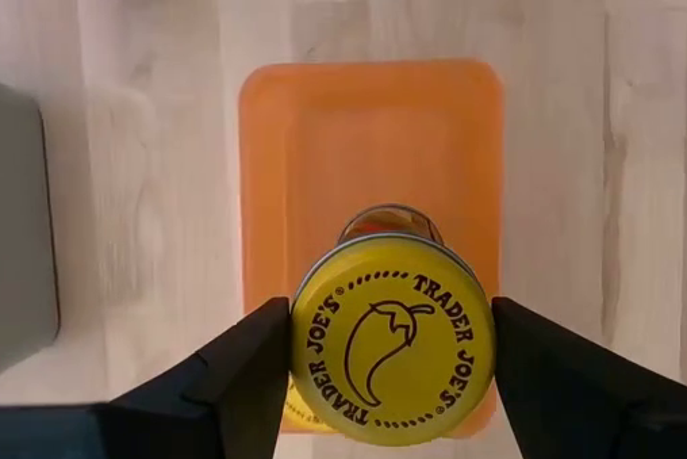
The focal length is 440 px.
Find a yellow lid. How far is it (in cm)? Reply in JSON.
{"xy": [394, 329], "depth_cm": 9.5}
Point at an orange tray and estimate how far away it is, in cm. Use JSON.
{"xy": [367, 134], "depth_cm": 27.0}
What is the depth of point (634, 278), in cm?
26.6
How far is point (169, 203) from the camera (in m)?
0.28
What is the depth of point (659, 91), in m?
0.26
